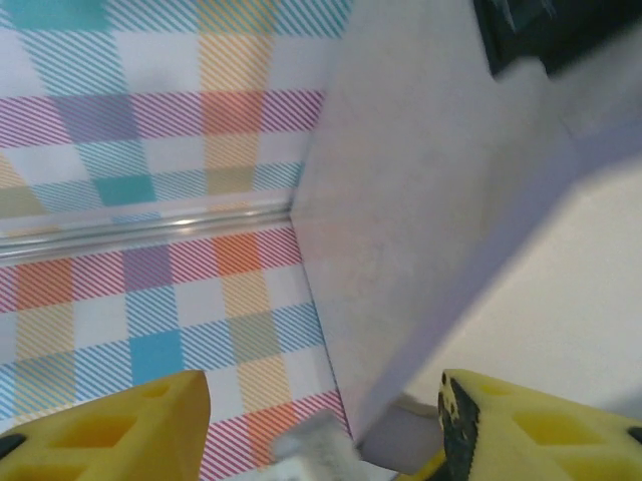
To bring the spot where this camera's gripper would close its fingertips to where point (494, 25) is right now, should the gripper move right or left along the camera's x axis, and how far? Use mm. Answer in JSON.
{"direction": "right", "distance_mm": 92}

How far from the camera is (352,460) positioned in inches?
7.16

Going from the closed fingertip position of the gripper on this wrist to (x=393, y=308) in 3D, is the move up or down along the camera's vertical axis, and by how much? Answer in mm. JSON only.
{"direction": "down", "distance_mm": 40}

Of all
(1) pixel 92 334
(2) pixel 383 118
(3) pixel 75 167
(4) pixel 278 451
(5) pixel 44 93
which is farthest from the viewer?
(1) pixel 92 334

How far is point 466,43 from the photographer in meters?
0.280

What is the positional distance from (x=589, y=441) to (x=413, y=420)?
7.23 inches

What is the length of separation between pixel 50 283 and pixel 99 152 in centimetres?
29.9

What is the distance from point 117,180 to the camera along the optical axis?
2.097 feet

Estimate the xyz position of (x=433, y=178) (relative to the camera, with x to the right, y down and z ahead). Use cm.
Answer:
(10.2, -5.5, 34.0)

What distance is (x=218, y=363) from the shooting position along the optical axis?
28.24 inches

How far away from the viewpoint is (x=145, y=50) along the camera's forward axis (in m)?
0.446

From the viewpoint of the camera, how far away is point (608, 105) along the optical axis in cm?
19.6

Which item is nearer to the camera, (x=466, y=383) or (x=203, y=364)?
(x=466, y=383)

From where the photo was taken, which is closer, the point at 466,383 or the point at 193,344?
the point at 466,383

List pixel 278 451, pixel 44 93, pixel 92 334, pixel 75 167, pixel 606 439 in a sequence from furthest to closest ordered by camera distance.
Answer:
pixel 92 334, pixel 75 167, pixel 44 93, pixel 278 451, pixel 606 439

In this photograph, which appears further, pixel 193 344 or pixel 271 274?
pixel 271 274

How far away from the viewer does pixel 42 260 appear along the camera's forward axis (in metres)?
0.725

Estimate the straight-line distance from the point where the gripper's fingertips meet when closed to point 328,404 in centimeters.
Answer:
68.7

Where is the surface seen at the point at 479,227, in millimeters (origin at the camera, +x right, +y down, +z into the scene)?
(123, -11, 296)

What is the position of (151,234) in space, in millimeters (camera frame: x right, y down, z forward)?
(-326, -14, 778)

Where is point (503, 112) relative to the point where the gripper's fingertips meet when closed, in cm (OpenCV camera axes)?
(12.2, -12.0, 16.6)

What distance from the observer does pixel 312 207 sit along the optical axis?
67.6 cm

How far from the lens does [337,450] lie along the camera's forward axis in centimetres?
18.1

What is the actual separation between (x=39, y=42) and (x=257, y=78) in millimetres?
240

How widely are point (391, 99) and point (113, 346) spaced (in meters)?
0.620

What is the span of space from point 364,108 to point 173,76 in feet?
0.799

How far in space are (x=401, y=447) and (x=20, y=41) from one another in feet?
1.675
